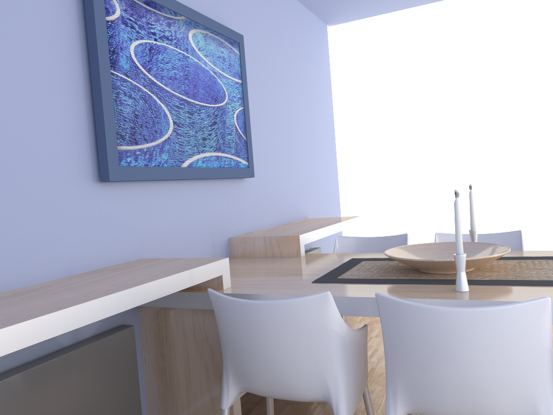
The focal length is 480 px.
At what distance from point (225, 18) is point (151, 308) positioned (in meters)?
1.85

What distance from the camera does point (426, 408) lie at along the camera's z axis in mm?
1357

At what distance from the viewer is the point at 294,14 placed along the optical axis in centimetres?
402

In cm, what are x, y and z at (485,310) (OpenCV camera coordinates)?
(52, 26, 120)

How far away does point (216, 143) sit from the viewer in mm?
2689

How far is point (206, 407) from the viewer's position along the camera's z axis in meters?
2.03

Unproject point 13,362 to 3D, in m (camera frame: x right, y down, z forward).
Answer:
(-0.88, 0.52, 1.60)

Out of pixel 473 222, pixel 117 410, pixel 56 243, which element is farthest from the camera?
pixel 473 222

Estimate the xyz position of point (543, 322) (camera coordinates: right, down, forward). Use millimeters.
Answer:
(666, 288, 1196)

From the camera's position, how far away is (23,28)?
1.71 meters

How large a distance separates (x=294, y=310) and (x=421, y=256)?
923mm

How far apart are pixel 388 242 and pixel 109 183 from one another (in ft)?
5.39

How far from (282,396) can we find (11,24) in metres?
1.57

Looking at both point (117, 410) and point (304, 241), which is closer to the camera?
point (117, 410)

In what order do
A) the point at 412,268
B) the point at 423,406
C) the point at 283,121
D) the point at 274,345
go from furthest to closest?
the point at 283,121
the point at 412,268
the point at 274,345
the point at 423,406

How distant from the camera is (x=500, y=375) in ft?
4.04

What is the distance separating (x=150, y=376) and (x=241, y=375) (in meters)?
0.73

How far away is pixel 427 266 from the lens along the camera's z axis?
185 cm

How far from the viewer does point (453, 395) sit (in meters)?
1.29

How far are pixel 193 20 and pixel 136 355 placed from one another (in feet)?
5.60

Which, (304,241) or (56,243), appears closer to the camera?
(56,243)

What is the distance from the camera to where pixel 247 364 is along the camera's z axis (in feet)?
5.13

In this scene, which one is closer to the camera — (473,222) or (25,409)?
(25,409)
